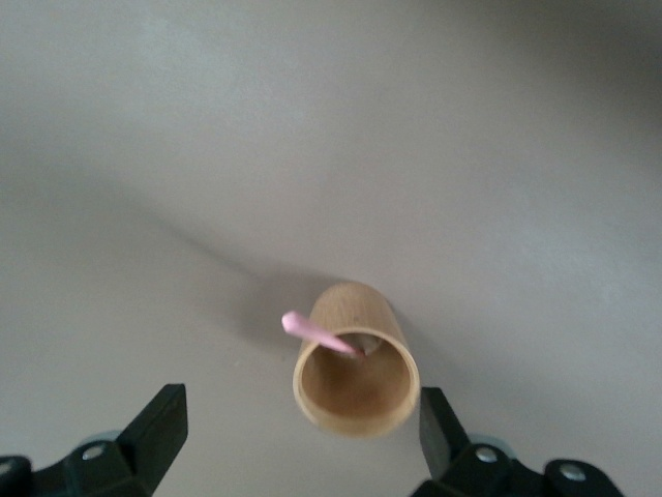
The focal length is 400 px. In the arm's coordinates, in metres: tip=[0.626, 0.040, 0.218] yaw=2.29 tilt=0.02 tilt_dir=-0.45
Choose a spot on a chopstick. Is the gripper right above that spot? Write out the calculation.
Chopstick: pixel (321, 337)
Where the gripper would land: (318, 326)
Offset right in the picture: about 0.001 m
Offset up in the picture: about -0.006 m
Picture right, in the arm's axes = (cos(yaw), sin(yaw)) = (cos(2.29), sin(2.29)) = (-0.659, 0.752)
Picture up, in the arm's axes = (-sin(yaw), cos(yaw)) = (-0.752, -0.659)
Move = offset right * picture right + offset up * picture up = 0.001 * (-0.659, 0.752) + (-0.006) * (-0.752, -0.659) = (0.004, 0.005) m
New position = tip + move = (0.626, 0.040) + (0.004, 0.005) = (0.630, 0.045) m
Distance to move = sqrt(0.004^2 + 0.005^2) = 0.006 m
Lined up (within 0.02 m)? 0.006 < 0.02, so yes
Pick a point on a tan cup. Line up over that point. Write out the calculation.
Tan cup: pixel (358, 362)
Where the gripper would land: (318, 326)
Offset right in the picture: about 0.030 m
Offset up in the picture: about -0.069 m
Picture right, in the arm's axes = (cos(yaw), sin(yaw)) = (cos(2.29), sin(2.29)) = (-0.659, 0.752)
Picture up, in the arm's axes = (-sin(yaw), cos(yaw)) = (-0.752, -0.659)
Move = offset right * picture right + offset up * picture up = 0.030 * (-0.659, 0.752) + (-0.069) * (-0.752, -0.659) = (0.032, 0.068) m
New position = tip + move = (0.626, 0.040) + (0.032, 0.068) = (0.658, 0.108) m
Distance to move = sqrt(0.032^2 + 0.068^2) = 0.075 m
Lined up to begin with (within 0.02 m)? 0.075 >= 0.02, so no
